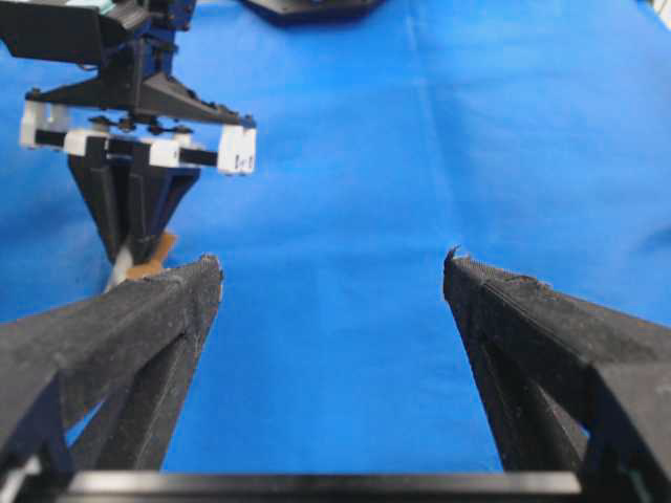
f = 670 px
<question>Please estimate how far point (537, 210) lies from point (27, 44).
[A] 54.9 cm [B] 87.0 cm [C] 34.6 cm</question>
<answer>C</answer>
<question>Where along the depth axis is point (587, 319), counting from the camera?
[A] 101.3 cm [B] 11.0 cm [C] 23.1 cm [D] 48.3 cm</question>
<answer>B</answer>
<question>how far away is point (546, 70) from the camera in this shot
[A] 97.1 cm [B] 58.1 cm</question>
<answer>B</answer>
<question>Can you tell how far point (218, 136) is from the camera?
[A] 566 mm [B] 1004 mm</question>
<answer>A</answer>
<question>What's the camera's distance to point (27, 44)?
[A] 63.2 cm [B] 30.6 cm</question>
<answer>B</answer>
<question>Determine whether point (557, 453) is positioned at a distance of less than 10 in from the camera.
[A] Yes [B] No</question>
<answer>A</answer>
